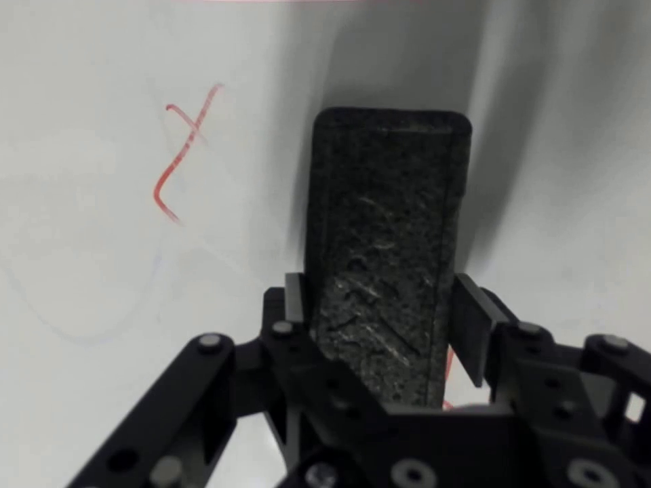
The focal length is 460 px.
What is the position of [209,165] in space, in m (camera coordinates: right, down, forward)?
(-0.047, -0.031, 0.183)

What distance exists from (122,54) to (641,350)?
193 mm

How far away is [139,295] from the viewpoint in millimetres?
190

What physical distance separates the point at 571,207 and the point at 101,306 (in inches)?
7.54

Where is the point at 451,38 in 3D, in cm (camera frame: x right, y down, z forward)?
(4.5, -7.5, 17.3)

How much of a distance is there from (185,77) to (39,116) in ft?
0.21

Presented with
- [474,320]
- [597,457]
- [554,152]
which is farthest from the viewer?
[554,152]

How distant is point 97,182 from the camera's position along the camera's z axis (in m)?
0.18

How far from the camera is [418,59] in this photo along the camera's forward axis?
17.5cm

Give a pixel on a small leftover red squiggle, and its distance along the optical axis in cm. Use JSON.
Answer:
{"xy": [184, 152], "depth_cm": 18.2}

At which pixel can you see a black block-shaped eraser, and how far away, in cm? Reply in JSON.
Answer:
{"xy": [382, 224], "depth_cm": 15.6}

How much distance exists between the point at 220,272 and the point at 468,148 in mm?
104

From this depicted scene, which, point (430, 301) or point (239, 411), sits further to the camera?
point (430, 301)

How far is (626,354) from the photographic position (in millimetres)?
120

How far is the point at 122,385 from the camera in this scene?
198 millimetres

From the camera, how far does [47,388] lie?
0.653ft

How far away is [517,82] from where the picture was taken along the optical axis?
6.85 inches

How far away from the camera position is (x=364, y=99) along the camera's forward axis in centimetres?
17.9

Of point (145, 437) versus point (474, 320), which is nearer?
point (145, 437)
